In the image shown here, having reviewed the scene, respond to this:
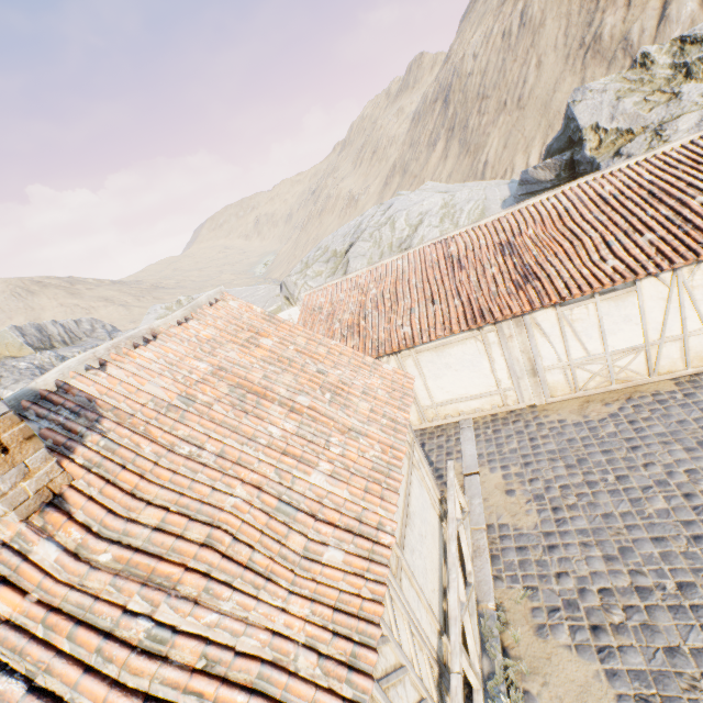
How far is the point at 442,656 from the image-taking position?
464 cm

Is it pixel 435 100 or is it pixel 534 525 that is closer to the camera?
pixel 534 525

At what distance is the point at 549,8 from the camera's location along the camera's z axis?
37.9m

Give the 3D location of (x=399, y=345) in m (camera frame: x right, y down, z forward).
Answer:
(1.15, -0.15, 8.46)

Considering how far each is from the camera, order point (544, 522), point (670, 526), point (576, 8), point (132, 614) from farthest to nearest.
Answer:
point (576, 8)
point (544, 522)
point (670, 526)
point (132, 614)

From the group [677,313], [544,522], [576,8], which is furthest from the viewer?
[576,8]

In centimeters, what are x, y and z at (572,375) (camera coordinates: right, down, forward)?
(546, 58, 867)

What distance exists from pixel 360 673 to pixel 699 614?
4842mm

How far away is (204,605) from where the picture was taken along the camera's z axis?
282 cm

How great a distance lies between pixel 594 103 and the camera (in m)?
15.9

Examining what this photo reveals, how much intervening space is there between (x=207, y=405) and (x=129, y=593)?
220 centimetres

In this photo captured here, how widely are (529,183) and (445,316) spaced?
604 inches

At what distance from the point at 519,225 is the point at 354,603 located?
9.55 meters

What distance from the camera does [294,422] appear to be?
4.90 meters

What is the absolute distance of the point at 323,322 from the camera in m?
10.8

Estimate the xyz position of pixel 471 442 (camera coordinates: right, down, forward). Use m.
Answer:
(3.08, 2.32, 8.99)

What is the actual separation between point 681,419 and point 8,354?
53.2m

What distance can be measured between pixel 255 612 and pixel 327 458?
1.87 m

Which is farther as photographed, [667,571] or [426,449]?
[426,449]

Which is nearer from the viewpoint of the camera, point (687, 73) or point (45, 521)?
point (45, 521)

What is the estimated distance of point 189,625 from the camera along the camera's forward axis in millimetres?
2723

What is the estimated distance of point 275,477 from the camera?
409 cm

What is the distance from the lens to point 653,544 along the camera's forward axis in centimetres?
545
